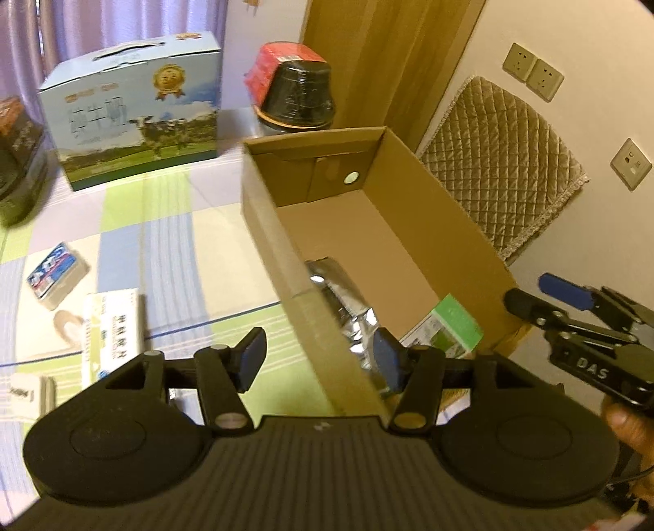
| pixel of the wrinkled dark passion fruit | No wrinkled dark passion fruit in this image. |
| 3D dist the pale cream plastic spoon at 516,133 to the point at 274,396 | Not in view. |
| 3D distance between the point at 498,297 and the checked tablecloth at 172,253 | 0.416 metres. |
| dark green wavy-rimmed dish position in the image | No dark green wavy-rimmed dish in this image. |
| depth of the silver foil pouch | 0.310 metres. |
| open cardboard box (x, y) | 266,213 |
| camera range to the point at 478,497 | 0.035 metres. |
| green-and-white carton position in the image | 450,327 |
